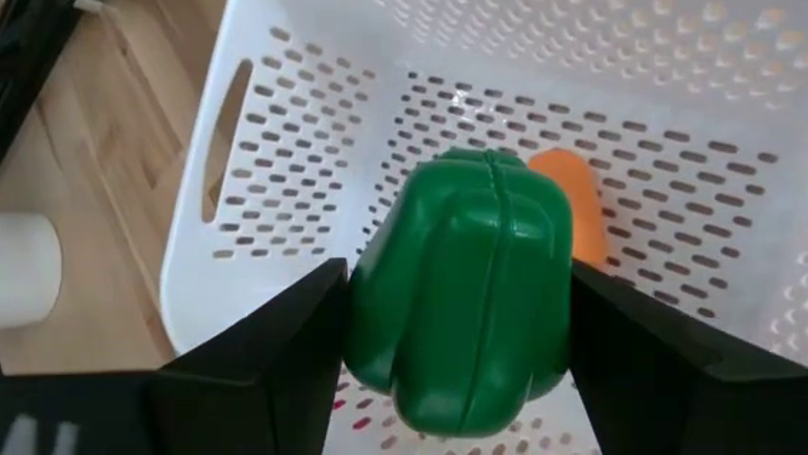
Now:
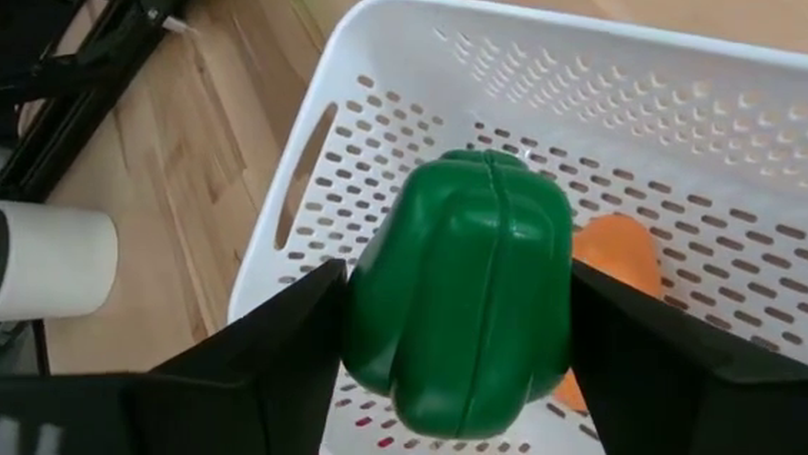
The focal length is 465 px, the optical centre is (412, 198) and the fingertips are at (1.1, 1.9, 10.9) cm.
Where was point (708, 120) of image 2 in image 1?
[631, 37]
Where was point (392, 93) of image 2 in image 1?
[313, 46]
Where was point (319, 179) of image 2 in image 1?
[243, 143]
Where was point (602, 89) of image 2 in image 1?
[524, 15]
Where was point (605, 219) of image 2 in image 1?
[545, 156]
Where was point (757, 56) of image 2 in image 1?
out of view
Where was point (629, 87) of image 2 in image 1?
[549, 9]
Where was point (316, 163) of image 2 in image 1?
[237, 126]
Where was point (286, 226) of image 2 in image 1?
[212, 197]
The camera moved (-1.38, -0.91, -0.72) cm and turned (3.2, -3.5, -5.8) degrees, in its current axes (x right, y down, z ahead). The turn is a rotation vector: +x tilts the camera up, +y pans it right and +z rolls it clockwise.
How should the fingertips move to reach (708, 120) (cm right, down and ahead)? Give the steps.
Match in image 1: (631, 37)
Lens distortion: small
With the camera's turn undone = (631, 37) rotated by (-3.2, 3.5, 5.8) degrees = (677, 85)
Parallax in y = 85 - 120 = -35 px
Pixels from centre = 85 - 198 = -113 px
Depth = (focal length × move down - pixels from centre × move ahead) / parallax = (465 × (-0.91) - (-113) × (-0.72)) / (-35) = (-423.15 - 81.36) / (-35) = -504.51 / (-35) = 14.4 cm
Right of the camera = (x - centre x) × depth / focal length = (708 - 412) × 14.4 / 465 = 9.2 cm
Down from the camera = (y - centre y) × depth / focal length = (120 - 198) × 14.4 / 465 = -2.4 cm
From the fingertips = (right, down, depth) - fingertips = (9.2, -2.4, 14.4) - (1.1, 1.9, 10.9) = (8.1, -4.3, 3.5) cm
Between the fingers? no
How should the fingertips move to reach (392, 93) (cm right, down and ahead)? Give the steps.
Match in image 1: (313, 46)
Lens distortion: small
With the camera's turn undone = (313, 46) rotated by (-3.2, 3.5, 5.8) degrees = (358, 68)
Parallax in x = 358 - 392 = -34 px
Pixels from centre = 358 - 412 = -54 px
Depth = (focal length × move right - pixels from centre × move ahead) / parallax = (465 × (-1.38) - (-54) × (-0.72)) / (-34) = (-641.7 - 38.88) / (-34) = -680.58 / (-34) = 20.0 cm
Right of the camera = (x - centre x) × depth / focal length = (392 - 412) × 20.0 / 465 = -0.9 cm
Down from the camera = (y - centre y) × depth / focal length = (93 - 198) × 20.0 / 465 = -4.5 cm
From the fingertips = (right, down, depth) - fingertips = (-0.9, -4.5, 20.0) - (1.1, 1.9, 10.9) = (-2.0, -6.4, 9.1) cm
Between the fingers? no
